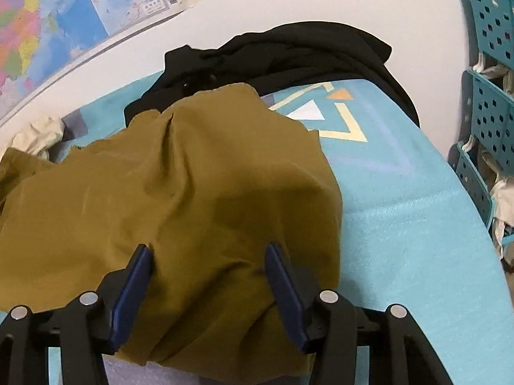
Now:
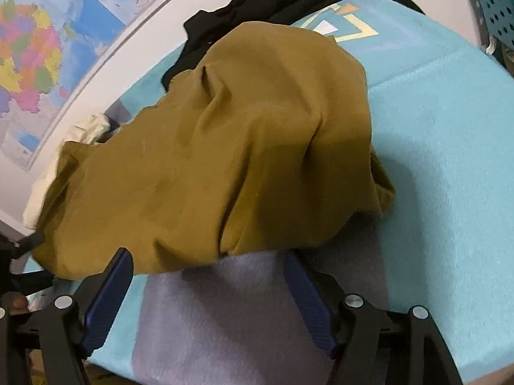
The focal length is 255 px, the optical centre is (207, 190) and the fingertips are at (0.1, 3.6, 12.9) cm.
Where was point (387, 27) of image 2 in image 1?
[378, 137]
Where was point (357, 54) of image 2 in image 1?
[339, 164]
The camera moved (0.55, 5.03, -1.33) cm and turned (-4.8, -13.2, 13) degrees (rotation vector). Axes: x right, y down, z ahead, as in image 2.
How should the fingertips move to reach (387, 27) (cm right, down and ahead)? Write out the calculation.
Match in image 1: (378, 137)
Lens distortion: too large to triangulate
Depth ~ 14.7 cm
Right of the camera ~ 15.8 cm
Down from the camera ~ -14.3 cm
From the fingertips = (right, down, depth) - fingertips = (15.8, -14.3, 14.7) - (0.1, 3.6, 12.9) = (15.7, -17.9, 1.8) cm
Between the fingers? no
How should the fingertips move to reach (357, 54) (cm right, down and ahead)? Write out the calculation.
Match in image 1: (339, 164)
Lens distortion: too large to triangulate
Depth ~ 15.9 cm
Right of the camera ~ 12.2 cm
Down from the camera ~ -11.0 cm
From the fingertips = (right, down, depth) - fingertips = (12.2, -11.0, 15.9) - (0.1, 3.6, 12.9) = (12.1, -14.6, 3.0) cm
Between the fingers? no
